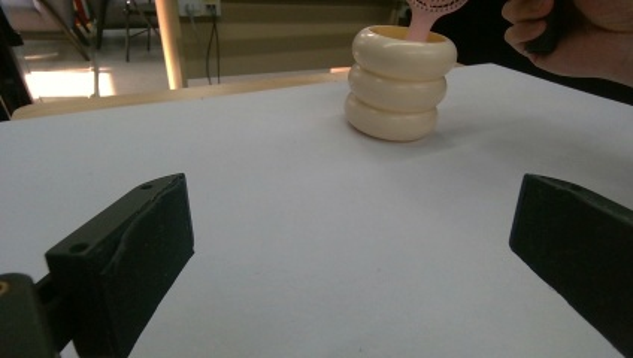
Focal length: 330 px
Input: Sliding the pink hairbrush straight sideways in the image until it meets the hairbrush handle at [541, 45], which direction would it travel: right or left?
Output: right
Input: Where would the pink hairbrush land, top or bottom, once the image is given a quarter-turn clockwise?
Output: bottom
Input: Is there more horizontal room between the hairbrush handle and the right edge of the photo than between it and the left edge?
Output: no
